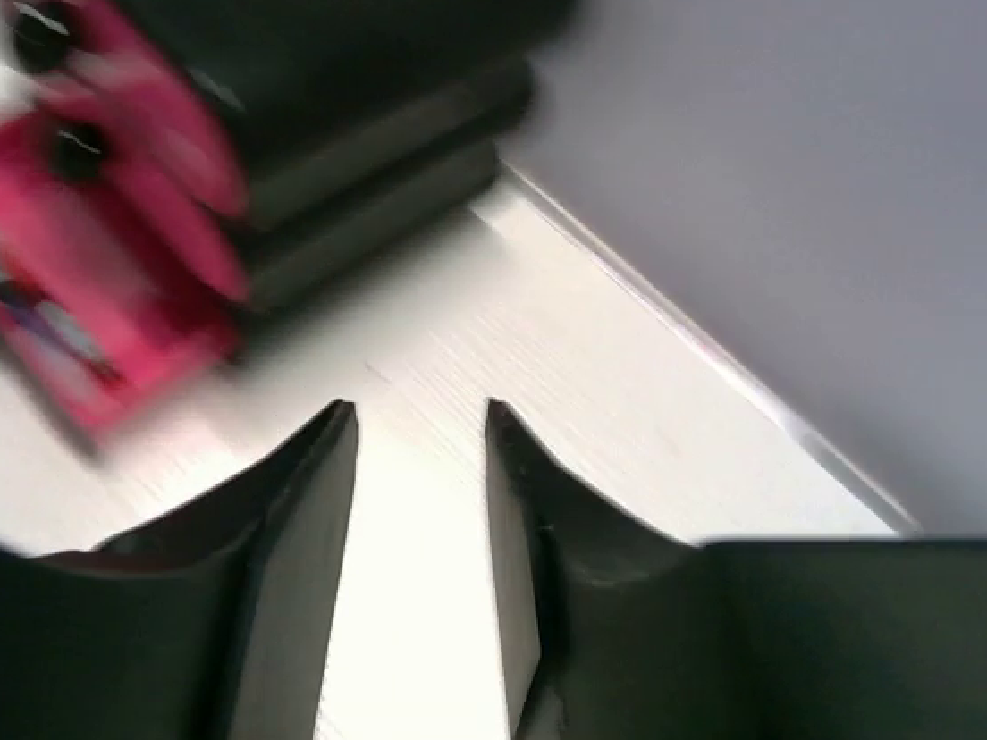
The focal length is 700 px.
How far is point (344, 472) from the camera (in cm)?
14.0
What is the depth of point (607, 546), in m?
0.075
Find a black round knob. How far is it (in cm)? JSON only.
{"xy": [45, 43], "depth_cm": 23.7}
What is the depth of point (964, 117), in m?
0.300
